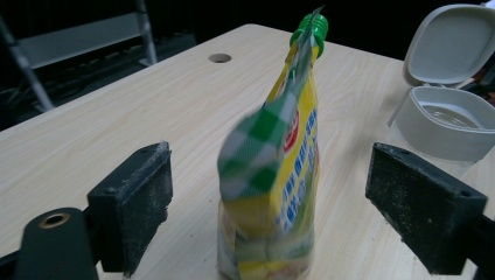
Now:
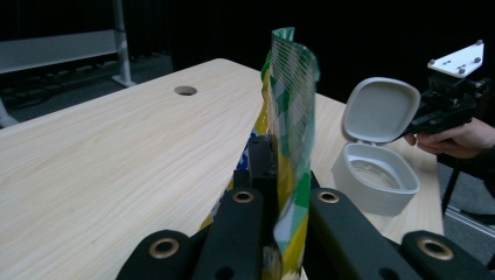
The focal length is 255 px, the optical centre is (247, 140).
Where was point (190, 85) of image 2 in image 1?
[224, 53]
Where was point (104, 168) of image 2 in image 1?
[155, 136]
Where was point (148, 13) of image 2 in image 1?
out of view
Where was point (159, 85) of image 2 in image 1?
[193, 55]
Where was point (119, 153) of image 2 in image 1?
[167, 121]
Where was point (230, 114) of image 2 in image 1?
[269, 77]
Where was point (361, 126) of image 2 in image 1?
[428, 68]
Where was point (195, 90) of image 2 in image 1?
[229, 57]
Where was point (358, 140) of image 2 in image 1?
[425, 83]
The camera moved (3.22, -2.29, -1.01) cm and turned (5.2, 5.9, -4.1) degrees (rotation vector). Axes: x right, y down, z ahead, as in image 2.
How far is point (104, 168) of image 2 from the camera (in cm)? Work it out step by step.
Match in image 1: (155, 136)
Lens distortion: small
Without the rotation = (155, 136) rotated by (-5.2, -5.9, 4.1) degrees = (124, 152)
Parallax in x = 124 - 104 = 20 px
Pixels from centre = 124 - 247 = -123 px
Depth = (focal length * move right - pixels from centre * move ahead) / parallax = (255 * 3.22 - (-123) * (-1.01)) / 20 = (821.1 - 124.23) / 20 = 696.87 / 20 = 34.8 cm
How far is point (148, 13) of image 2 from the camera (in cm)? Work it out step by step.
Match in image 1: out of view, so can't triangulate
Depth by eye: about 231.0 cm
